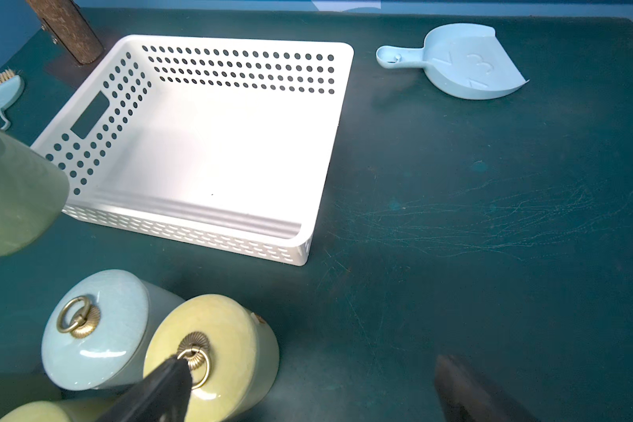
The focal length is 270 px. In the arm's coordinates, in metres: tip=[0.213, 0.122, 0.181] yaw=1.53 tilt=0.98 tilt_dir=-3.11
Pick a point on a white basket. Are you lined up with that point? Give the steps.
White basket: at (198, 163)
Spot straight below the gripper: (327, 383)
Offset right in the picture ≈ -0.175 m
Offset up in the picture ≈ 0.253 m
Picture right, in the arm's axes = (cos(yaw), sin(yaw)) = (cos(1.53), sin(1.53)) = (0.041, 0.999)
Picture up, in the arm's axes = (-sin(yaw), cos(yaw)) = (-0.999, 0.041)
Move = offset right × picture right + offset up × picture up = -0.175 × (0.041, 0.999) + 0.253 × (-0.999, 0.041) = (-0.260, -0.164) m
New position = tip + move = (0.213, 0.122) + (-0.260, -0.164) = (-0.047, -0.042) m
Distance to move = √((-0.260)² + (-0.164)²) = 0.307 m
Lined up (within 0.02 m)? 0.307 ≥ 0.02, so no
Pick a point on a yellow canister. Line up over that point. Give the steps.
Yellow canister: at (211, 331)
Spot straight below the gripper: (327, 383)
Offset right in the picture ≈ -0.077 m
Offset up in the picture ≈ 0.028 m
Picture right, in the arm's axes = (cos(yaw), sin(yaw)) = (cos(1.53), sin(1.53)) = (0.041, 0.999)
Picture up, in the arm's axes = (-sin(yaw), cos(yaw)) = (-0.999, 0.041)
Move = offset right × picture right + offset up × picture up = -0.077 × (0.041, 0.999) + 0.028 × (-0.999, 0.041) = (-0.031, -0.076) m
New position = tip + move = (0.213, 0.122) + (-0.031, -0.076) = (0.182, 0.046) m
Distance to move = √((-0.031)² + (-0.076)²) = 0.082 m
Lined up before the move (within 0.02 m)? 0.082 ≥ 0.02, so no
